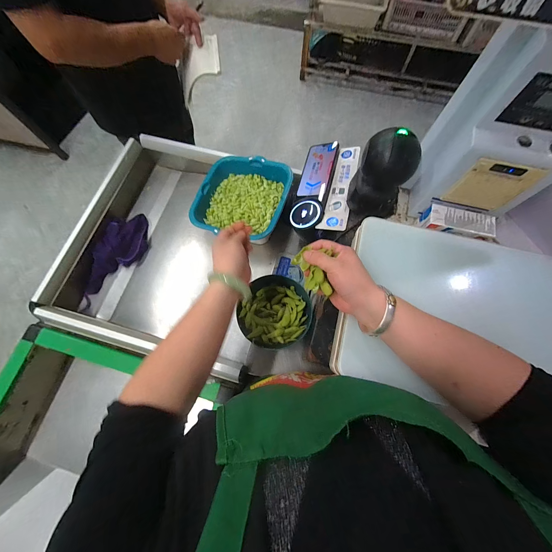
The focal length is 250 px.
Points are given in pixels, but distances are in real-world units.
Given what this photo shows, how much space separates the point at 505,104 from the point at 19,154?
273.9 centimetres

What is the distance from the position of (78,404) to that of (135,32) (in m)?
0.968

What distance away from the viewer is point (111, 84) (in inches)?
30.07

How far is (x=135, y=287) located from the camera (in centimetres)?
67.7

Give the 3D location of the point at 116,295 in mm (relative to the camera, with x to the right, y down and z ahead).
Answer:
(-431, 53, 670)

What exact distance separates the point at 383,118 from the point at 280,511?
245.6 centimetres

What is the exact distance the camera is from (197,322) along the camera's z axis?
0.336 meters

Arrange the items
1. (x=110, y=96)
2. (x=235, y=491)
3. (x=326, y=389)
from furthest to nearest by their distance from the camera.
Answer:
(x=110, y=96), (x=326, y=389), (x=235, y=491)

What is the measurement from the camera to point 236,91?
77.82 inches

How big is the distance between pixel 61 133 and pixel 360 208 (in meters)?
2.247

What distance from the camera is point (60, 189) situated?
1.760m

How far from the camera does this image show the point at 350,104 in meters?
2.026

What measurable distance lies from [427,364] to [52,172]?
8.188 ft

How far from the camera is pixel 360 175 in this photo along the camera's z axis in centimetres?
47.2

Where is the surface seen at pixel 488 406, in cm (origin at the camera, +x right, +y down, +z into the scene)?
(22.8, 13.9, 26.6)

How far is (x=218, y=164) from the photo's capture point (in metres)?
0.659

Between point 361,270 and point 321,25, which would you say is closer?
point 361,270

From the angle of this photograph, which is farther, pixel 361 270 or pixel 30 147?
pixel 30 147

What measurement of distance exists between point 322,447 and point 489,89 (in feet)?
1.513

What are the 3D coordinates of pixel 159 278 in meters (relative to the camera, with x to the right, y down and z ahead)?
(-0.319, 0.006, 0.677)

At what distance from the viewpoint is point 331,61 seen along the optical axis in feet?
6.729

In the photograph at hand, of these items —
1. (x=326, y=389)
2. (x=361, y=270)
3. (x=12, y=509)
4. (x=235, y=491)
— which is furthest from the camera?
(x=12, y=509)

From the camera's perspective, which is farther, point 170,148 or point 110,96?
point 110,96
